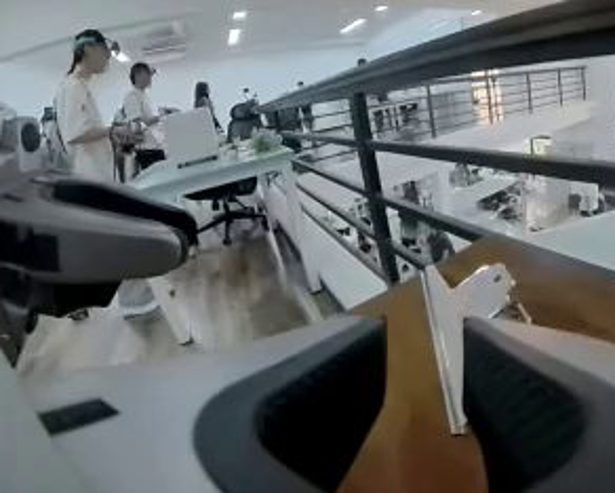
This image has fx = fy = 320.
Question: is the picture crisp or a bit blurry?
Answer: a bit blurry

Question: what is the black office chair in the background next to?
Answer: a white table

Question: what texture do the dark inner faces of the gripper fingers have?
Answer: fine ridges

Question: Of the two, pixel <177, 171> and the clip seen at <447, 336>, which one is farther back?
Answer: pixel <177, 171>

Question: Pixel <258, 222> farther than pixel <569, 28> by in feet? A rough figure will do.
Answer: 10

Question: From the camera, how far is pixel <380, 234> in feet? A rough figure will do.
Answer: 4

